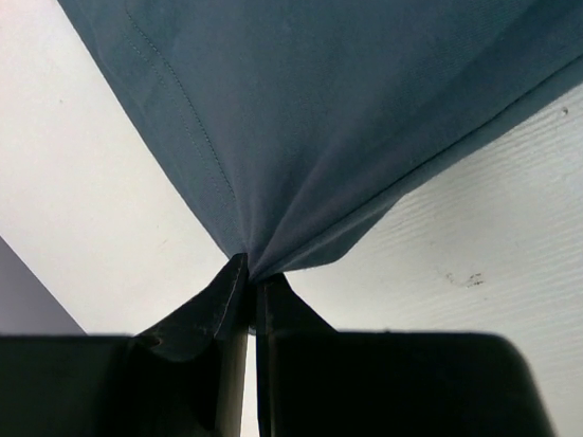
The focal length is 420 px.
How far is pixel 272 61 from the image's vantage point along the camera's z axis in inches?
7.08

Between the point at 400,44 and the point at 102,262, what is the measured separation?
0.237 metres

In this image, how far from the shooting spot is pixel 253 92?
0.615ft

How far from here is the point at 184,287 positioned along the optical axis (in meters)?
0.269

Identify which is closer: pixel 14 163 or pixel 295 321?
pixel 295 321

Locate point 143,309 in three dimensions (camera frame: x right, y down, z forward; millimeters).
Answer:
(-107, 66, 293)

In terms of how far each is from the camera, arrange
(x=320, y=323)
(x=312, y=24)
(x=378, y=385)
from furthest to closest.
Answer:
1. (x=312, y=24)
2. (x=320, y=323)
3. (x=378, y=385)

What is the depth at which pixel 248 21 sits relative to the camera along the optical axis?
177 mm

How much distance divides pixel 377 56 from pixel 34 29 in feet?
0.614

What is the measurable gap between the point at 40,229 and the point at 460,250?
278 millimetres

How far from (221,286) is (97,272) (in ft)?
0.720

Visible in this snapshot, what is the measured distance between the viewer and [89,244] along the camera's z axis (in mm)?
281

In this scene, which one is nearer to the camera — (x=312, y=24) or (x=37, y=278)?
(x=312, y=24)

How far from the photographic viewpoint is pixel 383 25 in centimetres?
16.0

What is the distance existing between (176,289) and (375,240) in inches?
5.47

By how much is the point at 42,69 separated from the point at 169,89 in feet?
0.277

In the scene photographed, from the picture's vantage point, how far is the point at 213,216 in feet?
0.753

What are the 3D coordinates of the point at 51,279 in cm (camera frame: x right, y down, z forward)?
(-18.8, 4.8, 31.3)

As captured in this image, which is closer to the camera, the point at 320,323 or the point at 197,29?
the point at 320,323

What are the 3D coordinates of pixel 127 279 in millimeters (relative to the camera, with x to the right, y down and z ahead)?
(-115, 43, 284)

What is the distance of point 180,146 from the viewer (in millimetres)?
219

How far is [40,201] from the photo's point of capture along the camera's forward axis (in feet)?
0.910

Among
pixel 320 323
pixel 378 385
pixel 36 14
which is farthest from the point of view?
pixel 36 14
